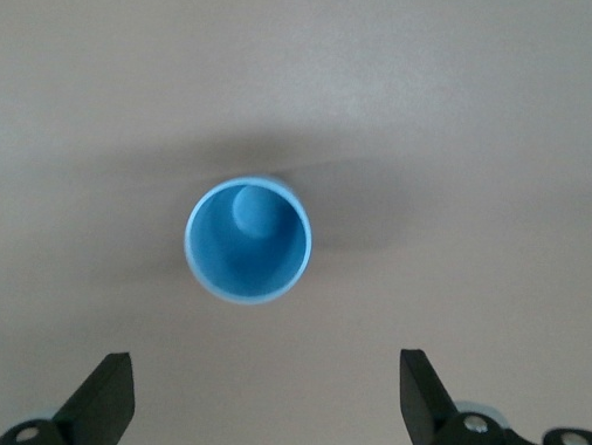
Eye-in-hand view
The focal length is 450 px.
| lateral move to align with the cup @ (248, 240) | left: 2.8 centimeters |
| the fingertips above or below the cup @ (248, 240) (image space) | below |
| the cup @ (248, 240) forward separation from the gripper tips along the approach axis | 22.2 centimeters |
